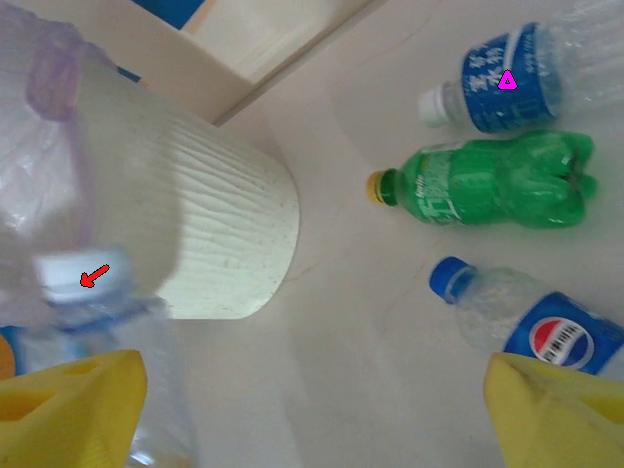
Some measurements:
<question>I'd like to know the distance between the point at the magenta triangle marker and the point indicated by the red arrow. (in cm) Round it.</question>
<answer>26 cm</answer>
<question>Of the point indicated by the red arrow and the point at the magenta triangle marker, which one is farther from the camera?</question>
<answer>the point at the magenta triangle marker</answer>
